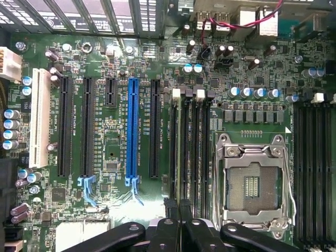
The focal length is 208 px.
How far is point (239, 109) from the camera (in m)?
0.206
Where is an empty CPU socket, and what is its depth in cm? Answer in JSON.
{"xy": [252, 184], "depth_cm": 20.2}
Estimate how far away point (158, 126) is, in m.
0.199
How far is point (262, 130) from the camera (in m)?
0.207
